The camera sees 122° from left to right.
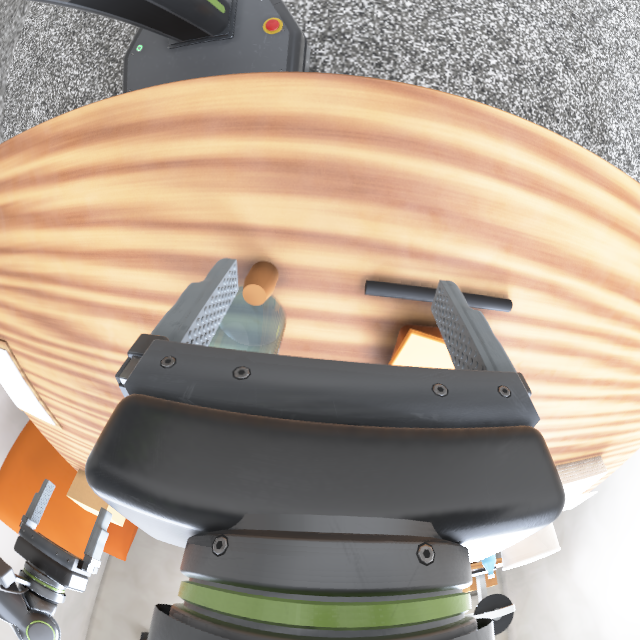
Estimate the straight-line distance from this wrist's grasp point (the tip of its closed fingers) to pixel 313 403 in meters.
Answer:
0.104

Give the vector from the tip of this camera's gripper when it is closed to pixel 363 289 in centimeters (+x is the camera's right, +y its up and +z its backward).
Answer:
(3.8, 1.3, -16.3)

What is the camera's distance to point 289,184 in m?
0.265

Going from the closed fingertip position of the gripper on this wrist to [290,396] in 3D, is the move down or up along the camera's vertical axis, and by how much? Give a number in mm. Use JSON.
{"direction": "down", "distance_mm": 37}

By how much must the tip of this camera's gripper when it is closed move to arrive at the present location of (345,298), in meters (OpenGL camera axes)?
(0.019, 0.004, -0.171)

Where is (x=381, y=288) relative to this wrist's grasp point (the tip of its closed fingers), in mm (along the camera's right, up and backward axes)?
(54, 13, -145)

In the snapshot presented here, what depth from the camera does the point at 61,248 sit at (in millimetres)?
309

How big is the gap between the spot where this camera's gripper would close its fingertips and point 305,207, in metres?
0.147

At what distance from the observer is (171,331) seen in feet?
0.332

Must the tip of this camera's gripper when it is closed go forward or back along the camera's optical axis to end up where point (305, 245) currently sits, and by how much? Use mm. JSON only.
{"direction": "forward", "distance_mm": 138}

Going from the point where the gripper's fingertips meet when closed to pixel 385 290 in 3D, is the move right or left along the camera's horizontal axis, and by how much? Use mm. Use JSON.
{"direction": "right", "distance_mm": 58}

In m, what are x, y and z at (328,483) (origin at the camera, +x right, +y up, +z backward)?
(0.002, -0.030, -0.050)

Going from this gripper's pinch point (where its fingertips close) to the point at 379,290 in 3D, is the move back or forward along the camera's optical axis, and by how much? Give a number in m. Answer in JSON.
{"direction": "forward", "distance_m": 0.145}

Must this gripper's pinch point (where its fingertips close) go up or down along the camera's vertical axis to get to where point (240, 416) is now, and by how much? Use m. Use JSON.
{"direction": "down", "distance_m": 0.041}

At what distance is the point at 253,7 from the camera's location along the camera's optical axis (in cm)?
42.7

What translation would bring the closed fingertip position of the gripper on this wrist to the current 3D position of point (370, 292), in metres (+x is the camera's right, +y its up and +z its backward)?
(0.043, 0.009, -0.147)

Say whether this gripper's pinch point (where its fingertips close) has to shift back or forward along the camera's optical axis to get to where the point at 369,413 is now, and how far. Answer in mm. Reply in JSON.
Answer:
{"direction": "back", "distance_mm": 97}

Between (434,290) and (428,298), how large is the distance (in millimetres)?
11

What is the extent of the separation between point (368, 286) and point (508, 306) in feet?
0.565
